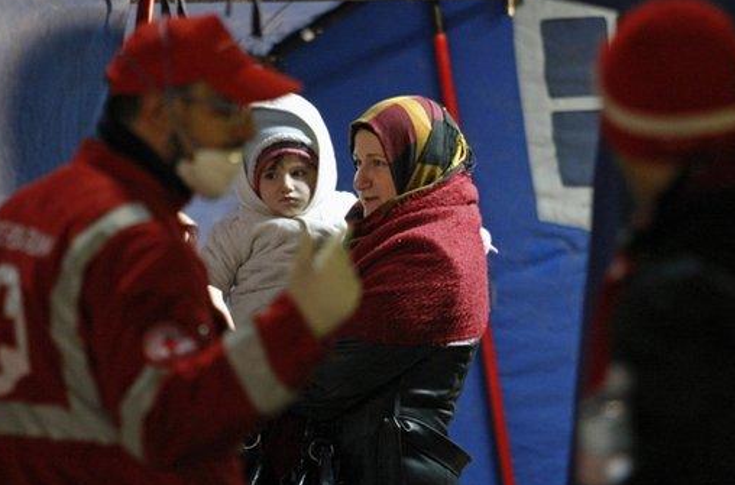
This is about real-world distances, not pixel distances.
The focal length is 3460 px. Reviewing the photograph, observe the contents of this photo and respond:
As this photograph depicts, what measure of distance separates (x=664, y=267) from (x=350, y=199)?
4566 mm

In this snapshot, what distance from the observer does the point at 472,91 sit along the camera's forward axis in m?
10.6

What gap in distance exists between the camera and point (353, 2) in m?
10.6

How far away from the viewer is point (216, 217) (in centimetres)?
997

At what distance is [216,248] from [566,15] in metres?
2.38

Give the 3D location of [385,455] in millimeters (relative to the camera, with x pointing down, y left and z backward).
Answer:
(460, -39, -7483)

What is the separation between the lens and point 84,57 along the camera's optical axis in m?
7.60

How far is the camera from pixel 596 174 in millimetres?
6259

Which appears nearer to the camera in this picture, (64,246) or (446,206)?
(64,246)

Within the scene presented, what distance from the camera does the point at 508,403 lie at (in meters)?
10.9

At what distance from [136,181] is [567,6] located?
17.7 feet

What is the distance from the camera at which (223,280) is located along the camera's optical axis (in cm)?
821

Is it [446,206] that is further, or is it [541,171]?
[541,171]

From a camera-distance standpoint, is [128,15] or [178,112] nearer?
[178,112]

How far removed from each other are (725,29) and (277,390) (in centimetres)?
84

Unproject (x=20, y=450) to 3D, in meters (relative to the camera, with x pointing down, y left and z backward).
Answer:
(0.30, 0.50, -5.04)

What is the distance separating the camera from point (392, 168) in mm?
7913

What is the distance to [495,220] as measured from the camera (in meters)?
10.7

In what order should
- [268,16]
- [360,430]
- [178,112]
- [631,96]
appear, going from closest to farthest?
1. [631,96]
2. [178,112]
3. [360,430]
4. [268,16]

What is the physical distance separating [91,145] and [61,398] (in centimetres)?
45

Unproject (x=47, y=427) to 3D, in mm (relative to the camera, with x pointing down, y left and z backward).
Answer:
(267, 462, -4994)

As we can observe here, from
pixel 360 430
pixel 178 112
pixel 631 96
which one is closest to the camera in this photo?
pixel 631 96

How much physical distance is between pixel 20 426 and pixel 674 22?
1261mm
